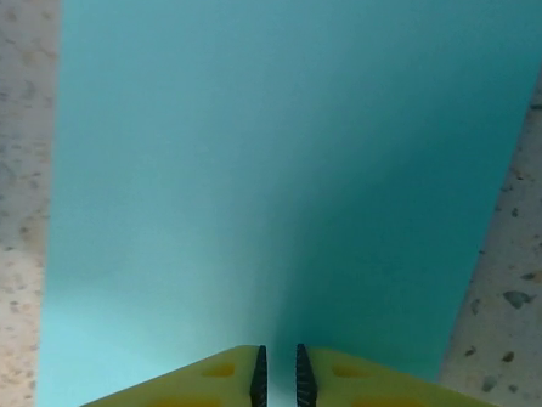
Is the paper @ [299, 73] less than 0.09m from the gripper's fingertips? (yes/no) yes
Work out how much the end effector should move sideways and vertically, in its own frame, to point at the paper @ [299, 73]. right: 0.003m and up: 0.052m
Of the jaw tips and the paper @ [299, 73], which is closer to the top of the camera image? the paper @ [299, 73]
